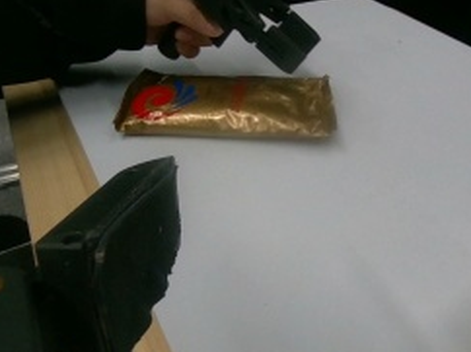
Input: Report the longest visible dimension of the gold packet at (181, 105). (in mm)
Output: 195
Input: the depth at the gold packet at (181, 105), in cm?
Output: 38.5
